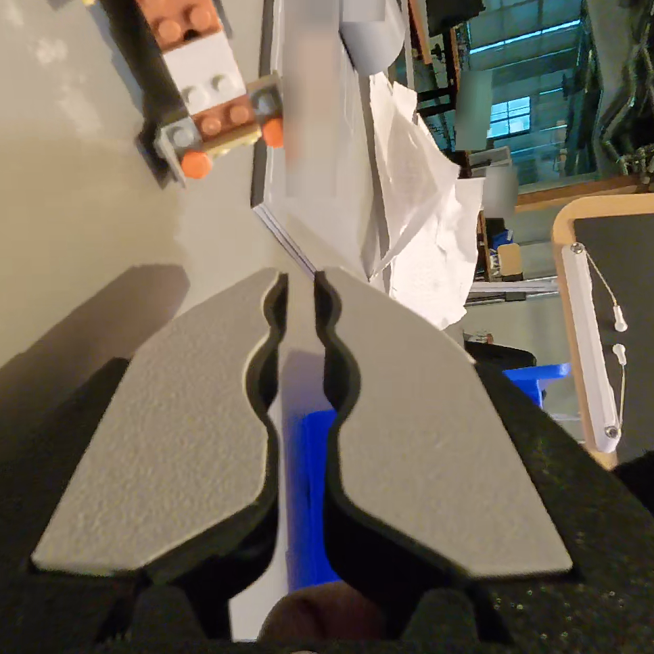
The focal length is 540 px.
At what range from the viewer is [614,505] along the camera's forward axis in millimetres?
74

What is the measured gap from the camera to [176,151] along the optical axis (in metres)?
0.143

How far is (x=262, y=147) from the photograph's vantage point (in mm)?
211

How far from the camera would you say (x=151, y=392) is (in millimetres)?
87

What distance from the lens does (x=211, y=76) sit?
0.134 m

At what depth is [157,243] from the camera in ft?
0.473
